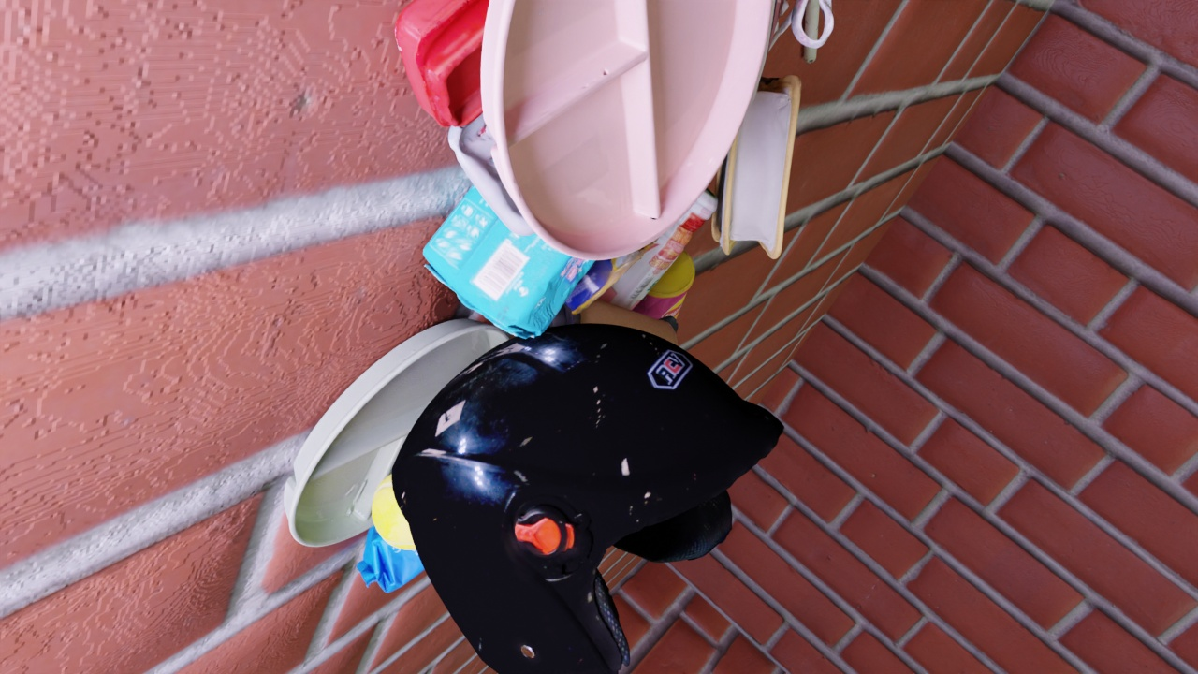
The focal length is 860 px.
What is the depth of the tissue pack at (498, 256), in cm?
55.8
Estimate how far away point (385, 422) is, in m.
0.678
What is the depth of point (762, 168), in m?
0.798
